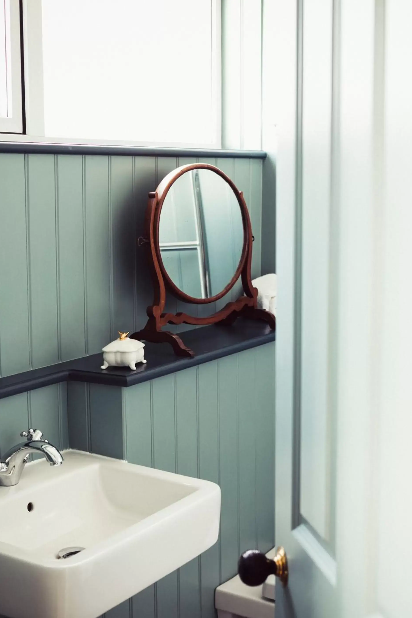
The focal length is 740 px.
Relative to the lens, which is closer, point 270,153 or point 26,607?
point 26,607

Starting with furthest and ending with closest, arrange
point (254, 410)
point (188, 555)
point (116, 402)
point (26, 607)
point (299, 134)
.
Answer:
point (254, 410) → point (116, 402) → point (188, 555) → point (26, 607) → point (299, 134)

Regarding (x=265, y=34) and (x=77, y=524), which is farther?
(x=265, y=34)

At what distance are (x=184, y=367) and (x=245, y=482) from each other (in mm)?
570

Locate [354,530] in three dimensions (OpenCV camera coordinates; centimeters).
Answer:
(14, 22, 72)

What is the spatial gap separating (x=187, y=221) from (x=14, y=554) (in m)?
1.26

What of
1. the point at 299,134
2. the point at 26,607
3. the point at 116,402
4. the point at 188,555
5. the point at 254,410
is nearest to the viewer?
the point at 299,134

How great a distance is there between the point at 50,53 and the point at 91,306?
801 millimetres

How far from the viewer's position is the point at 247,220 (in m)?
2.58

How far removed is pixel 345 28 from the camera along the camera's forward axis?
2.27 feet

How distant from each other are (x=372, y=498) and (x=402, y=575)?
77mm

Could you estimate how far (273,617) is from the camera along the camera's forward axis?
7.32 feet

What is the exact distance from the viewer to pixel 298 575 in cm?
91

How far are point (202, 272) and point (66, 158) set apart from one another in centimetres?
62

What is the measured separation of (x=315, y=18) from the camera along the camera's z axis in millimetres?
774

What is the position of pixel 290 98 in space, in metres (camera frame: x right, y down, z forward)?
(0.10, -0.24, 0.86)

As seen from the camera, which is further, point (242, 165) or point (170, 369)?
point (242, 165)

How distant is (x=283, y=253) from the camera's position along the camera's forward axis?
0.90 m

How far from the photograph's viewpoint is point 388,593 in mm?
654

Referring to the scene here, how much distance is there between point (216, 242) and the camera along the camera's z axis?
2.50 m

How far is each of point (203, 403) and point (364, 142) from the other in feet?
5.35

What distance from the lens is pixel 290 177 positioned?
868 mm

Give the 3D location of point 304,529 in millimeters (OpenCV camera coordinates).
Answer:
(120, 271, 904)
